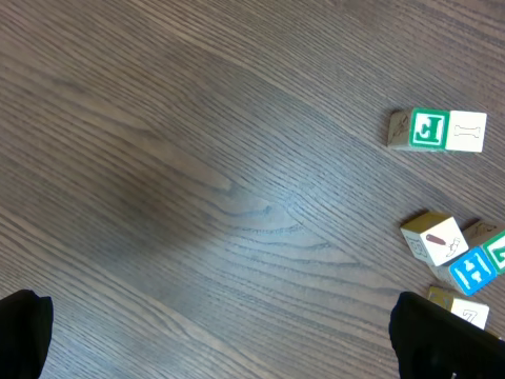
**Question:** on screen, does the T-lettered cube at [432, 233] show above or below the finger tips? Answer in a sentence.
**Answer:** In the camera image, the T-lettered cube at [432, 233] is above the finger tips.

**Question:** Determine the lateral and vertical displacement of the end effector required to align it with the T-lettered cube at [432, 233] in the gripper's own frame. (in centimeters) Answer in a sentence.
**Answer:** The alignment correction needed for the T-lettered cube at [432, 233] in the gripper's own frame is 17.9cm right and 7.7cm down.

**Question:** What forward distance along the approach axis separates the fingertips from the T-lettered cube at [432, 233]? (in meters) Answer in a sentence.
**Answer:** In the gripper's forward direction, the gap from the tips to the T-lettered cube at [432, 233] measures 0.157m.

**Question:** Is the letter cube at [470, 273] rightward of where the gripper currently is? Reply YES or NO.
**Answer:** YES

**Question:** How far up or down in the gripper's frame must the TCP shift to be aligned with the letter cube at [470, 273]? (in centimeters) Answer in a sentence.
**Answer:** The up/down offset of the letter cube at [470, 273] from the tool axis, in the gripper frame, is 10.6cm down.

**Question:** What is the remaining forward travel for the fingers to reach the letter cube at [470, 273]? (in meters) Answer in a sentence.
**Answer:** In the pointing direction, the distance still to close between the jaws and the letter cube at [470, 273] is 0.143m.

